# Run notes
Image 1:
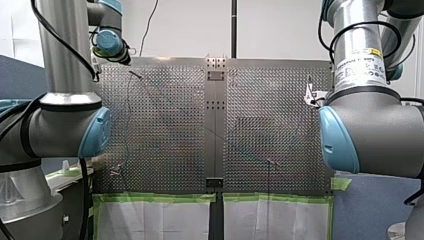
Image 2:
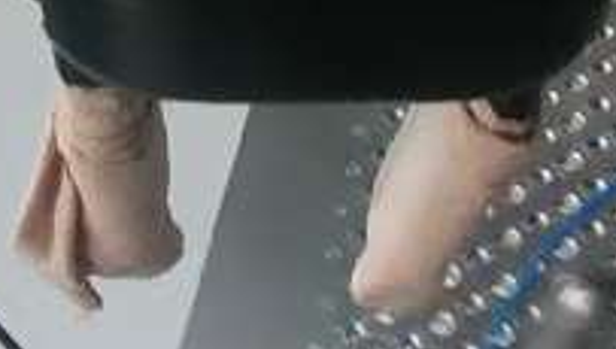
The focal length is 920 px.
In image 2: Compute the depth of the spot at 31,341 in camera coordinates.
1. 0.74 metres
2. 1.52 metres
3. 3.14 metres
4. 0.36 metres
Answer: 4
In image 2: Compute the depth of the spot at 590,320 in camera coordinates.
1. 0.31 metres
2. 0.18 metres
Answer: 2
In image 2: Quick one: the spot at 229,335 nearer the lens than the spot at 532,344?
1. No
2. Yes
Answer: 1
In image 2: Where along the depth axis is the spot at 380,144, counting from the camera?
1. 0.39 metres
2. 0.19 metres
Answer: 1
